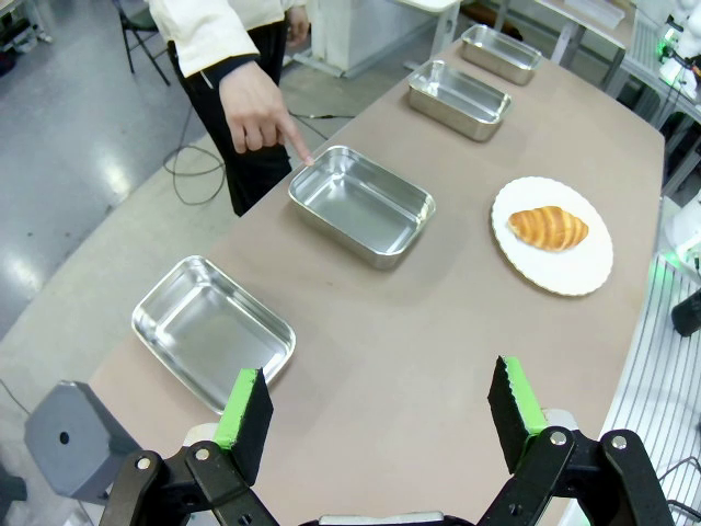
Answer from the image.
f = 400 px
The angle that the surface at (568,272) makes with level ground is 10 deg.
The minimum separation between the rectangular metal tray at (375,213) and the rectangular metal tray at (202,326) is 126 millimeters.
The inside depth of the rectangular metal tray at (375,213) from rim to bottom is 48 millimeters.
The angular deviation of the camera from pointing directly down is 29 deg.
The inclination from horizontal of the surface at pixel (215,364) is 0 deg.
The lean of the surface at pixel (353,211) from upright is 89 deg.
